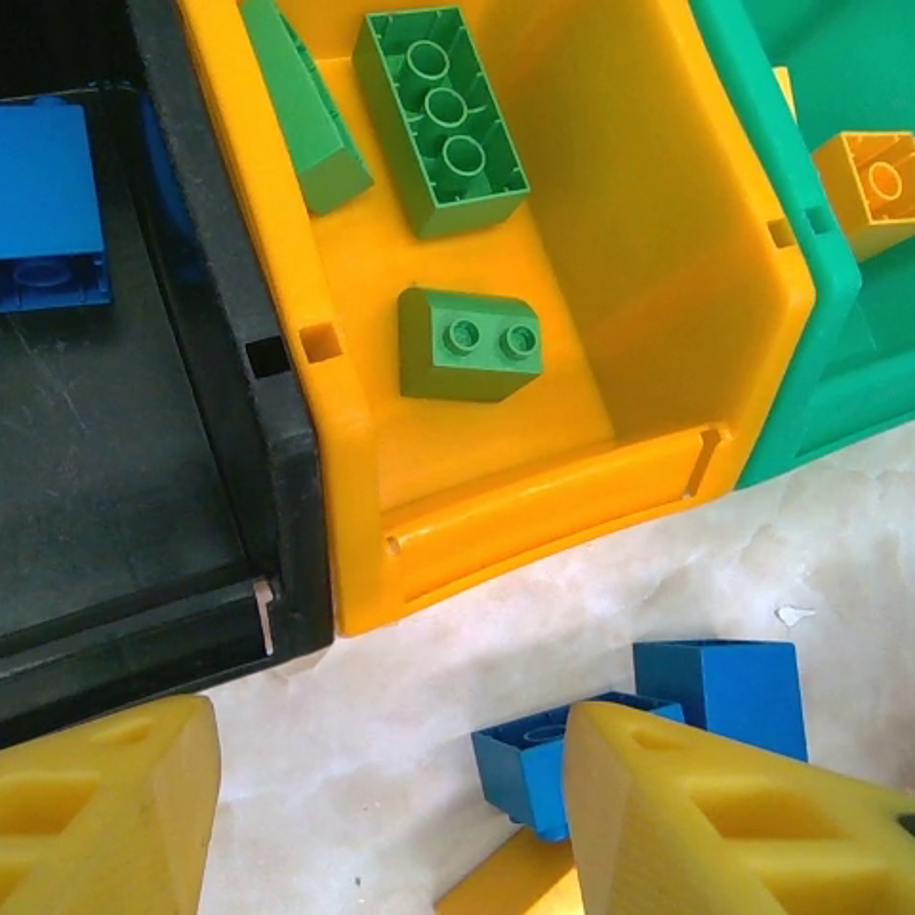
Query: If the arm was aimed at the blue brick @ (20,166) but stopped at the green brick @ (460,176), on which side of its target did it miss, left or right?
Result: right
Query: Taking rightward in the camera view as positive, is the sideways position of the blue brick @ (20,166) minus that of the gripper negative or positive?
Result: negative
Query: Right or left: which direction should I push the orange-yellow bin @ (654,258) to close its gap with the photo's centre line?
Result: left
